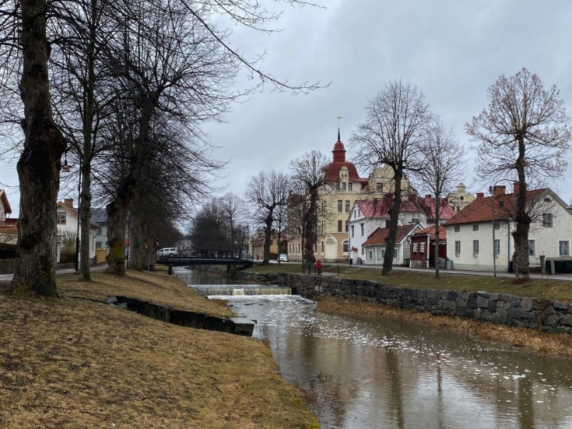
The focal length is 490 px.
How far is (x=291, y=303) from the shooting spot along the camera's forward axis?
31.1m

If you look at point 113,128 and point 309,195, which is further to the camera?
point 309,195

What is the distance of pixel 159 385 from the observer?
5894 mm

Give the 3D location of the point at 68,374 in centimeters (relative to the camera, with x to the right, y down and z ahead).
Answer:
(-227, 168, 523)

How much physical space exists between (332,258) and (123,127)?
2240 inches

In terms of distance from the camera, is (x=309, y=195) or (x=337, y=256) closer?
(x=309, y=195)

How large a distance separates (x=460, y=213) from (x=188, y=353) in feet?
125

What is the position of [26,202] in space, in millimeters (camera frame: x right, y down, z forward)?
(-4688, -225, 9075)

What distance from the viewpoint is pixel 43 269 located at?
29.6ft

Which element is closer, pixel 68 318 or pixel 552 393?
pixel 68 318

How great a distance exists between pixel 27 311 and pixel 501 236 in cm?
3579

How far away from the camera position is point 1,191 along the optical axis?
53696 mm

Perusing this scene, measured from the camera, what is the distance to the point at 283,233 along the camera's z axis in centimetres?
6031

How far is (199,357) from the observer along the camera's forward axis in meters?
8.06

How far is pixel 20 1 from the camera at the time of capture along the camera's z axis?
850 cm

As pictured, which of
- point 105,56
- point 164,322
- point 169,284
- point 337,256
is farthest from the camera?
point 337,256

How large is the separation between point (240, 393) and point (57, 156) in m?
5.68

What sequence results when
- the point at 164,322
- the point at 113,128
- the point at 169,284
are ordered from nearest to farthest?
the point at 164,322, the point at 113,128, the point at 169,284

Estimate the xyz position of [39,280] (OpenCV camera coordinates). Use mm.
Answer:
(-4435, 1192, 9010)

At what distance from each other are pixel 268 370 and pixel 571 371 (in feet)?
28.4

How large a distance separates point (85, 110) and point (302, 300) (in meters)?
21.0

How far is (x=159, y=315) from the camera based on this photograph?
38.0 feet

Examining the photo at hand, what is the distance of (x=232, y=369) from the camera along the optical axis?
7.83 m
